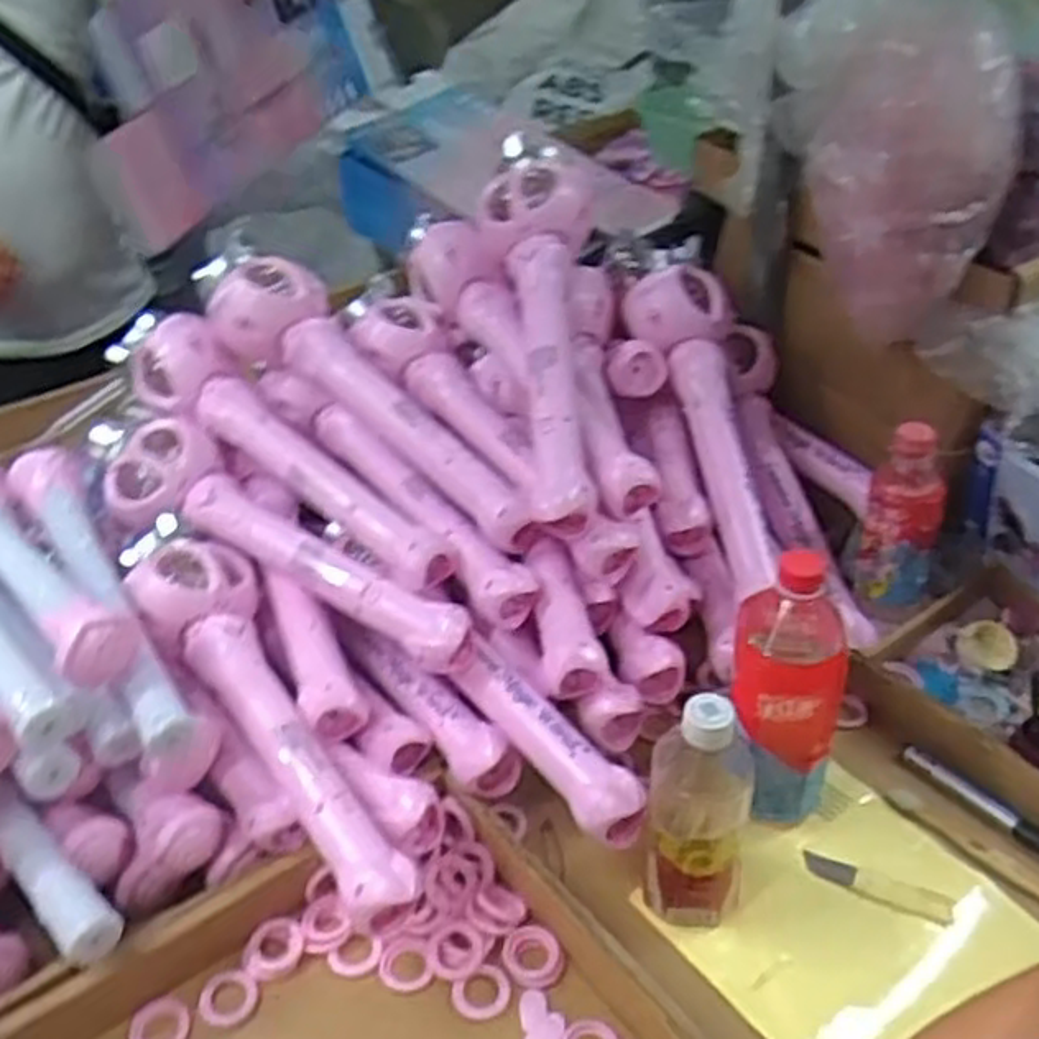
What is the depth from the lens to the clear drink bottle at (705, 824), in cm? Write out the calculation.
Edge pixels: (707, 693), (692, 927)
Actual span across the line of sight ≈ 15.5 cm
Apparent span = sqrt((707 - 692)^2 + (927 - 693)^2) = 234 px
Focal length ≈ 1080 px
Distance from the camera = focal length * actual span / apparent span = 1080 * 15.5 / 234 = 71.5 cm
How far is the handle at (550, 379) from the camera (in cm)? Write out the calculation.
Edge pixels: (535, 235), (564, 525)
Actual span across the line of sight ≈ 23.3 cm
Apparent span = sqrt((564 - 535)^2 + (525 - 235)^2) = 291 px
Distance from the camera = focal length * actual span / apparent span = 1080 * 23.3 / 291 = 86.5 cm
